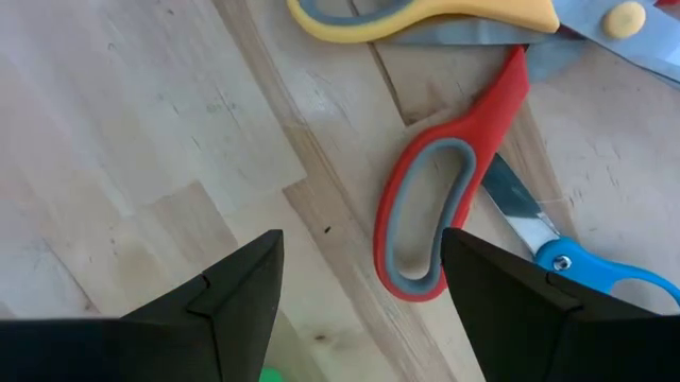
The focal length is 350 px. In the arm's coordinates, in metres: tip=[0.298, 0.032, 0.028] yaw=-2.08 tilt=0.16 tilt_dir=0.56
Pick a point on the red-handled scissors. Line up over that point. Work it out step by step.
Red-handled scissors: at (446, 202)
Where the gripper would land: (374, 216)
Error right in the picture ≈ 0.028 m
Error up in the picture ≈ 0.008 m
Picture right, in the arm's axes = (cos(yaw), sin(yaw)) = (cos(-2.08), sin(-2.08)) = (-0.487, -0.873)
Picture up, in the arm's axes = (-sin(yaw), cos(yaw)) = (0.873, -0.487)
Move = error right × picture right + error up × picture up = 0.028 × (-0.487, -0.873) + 0.008 × (0.873, -0.487) = (-0.007, -0.028) m
New position = tip + move = (0.298, 0.032) + (-0.007, -0.028) = (0.291, 0.004) m
Distance to move = √((-0.007)² + (-0.028)²) = 0.029 m
Lined up already (within 0.02 m)? 0.029 ≥ 0.02, so no
